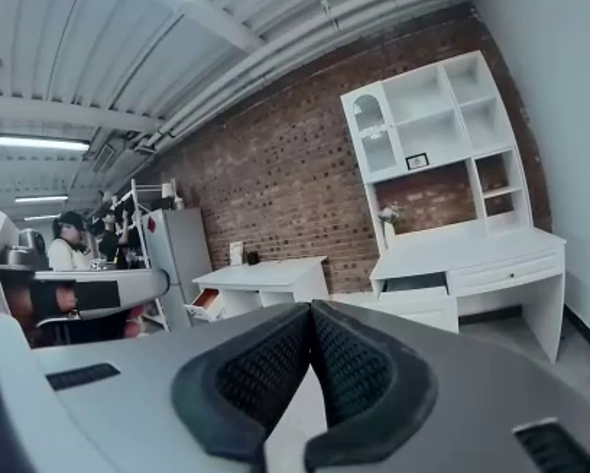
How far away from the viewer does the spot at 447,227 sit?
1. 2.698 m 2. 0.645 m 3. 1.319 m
3.
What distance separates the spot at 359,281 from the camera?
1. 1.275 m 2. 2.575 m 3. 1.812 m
3.
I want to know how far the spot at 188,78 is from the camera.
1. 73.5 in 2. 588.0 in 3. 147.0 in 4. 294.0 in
1.
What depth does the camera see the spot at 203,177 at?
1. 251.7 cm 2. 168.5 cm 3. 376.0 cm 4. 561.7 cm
1.
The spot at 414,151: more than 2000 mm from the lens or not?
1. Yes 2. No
2.
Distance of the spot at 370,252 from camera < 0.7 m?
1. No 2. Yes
1.
